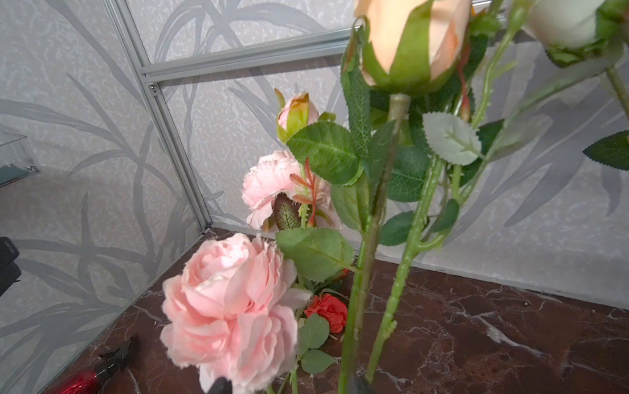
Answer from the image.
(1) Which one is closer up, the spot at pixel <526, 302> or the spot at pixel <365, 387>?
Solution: Comparing how far the spot at pixel <526, 302> and the spot at pixel <365, 387> are from the camera, the nearer is the spot at pixel <365, 387>.
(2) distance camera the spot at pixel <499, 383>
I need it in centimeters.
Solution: The distance between the lens and the spot at pixel <499, 383> is 40.7cm.
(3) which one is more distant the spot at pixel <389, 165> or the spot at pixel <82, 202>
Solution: Of the pair the spot at pixel <389, 165> and the spot at pixel <82, 202>, the one farther out is the spot at pixel <82, 202>.
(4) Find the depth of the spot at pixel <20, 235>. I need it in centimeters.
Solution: The camera sees the spot at pixel <20, 235> at a depth of 50.9cm.
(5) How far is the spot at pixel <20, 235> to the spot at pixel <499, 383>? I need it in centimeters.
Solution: Between the spot at pixel <20, 235> and the spot at pixel <499, 383>, the distance is 81.6cm.
